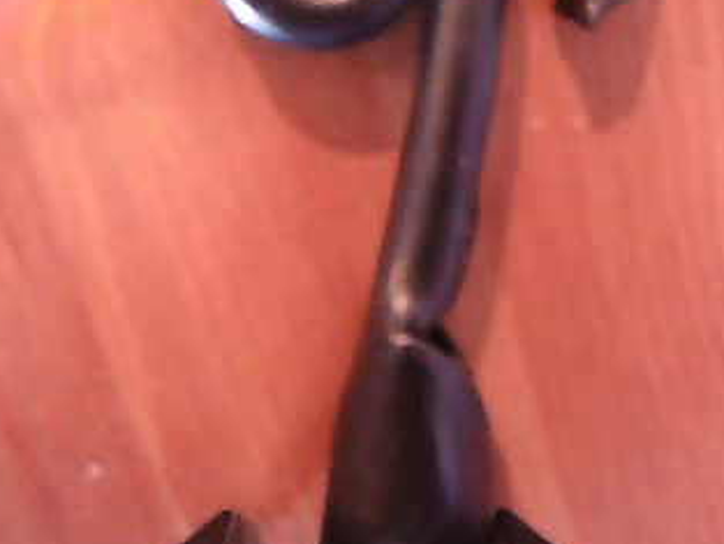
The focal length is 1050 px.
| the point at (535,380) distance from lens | 5.3 inches |
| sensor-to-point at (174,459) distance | 5.3 inches |
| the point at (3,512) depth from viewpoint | 5.4 inches |
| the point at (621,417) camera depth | 5.4 inches |
